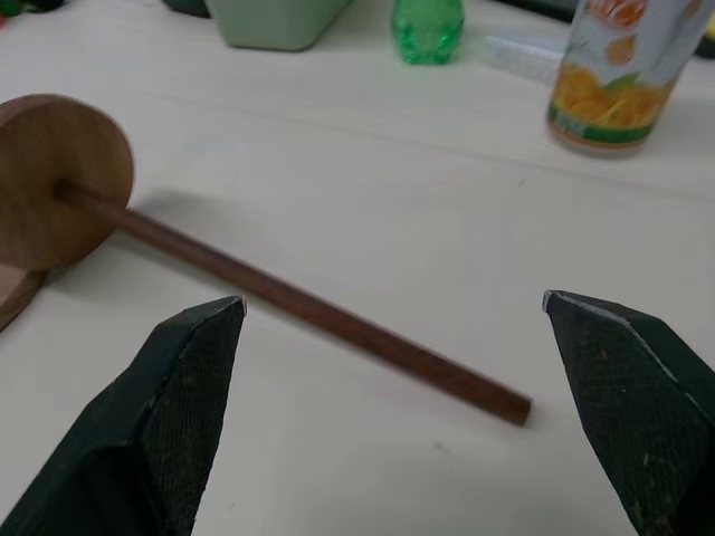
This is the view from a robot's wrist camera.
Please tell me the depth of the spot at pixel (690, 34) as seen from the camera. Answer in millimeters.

about 227 millimeters

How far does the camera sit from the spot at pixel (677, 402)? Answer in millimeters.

about 61 millimeters

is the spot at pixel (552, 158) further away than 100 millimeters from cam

yes

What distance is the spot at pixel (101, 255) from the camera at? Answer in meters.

about 0.257 meters

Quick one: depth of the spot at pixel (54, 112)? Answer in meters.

about 0.204 meters

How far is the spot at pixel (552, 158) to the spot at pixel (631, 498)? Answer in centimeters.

about 26.5 centimeters

